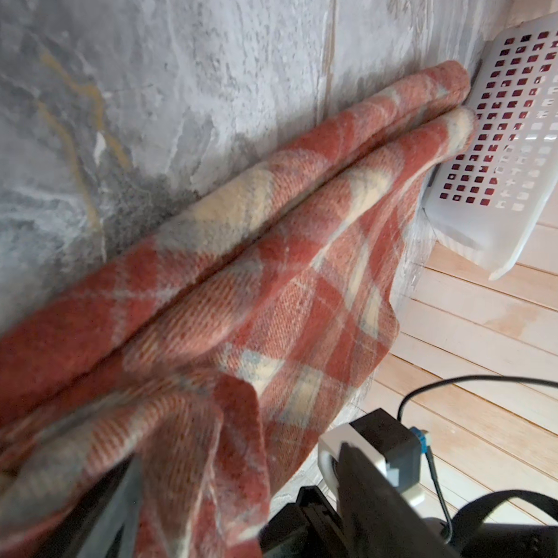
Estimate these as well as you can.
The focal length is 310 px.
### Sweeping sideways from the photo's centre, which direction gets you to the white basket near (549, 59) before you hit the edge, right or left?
right

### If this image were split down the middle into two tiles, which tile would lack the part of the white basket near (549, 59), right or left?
left

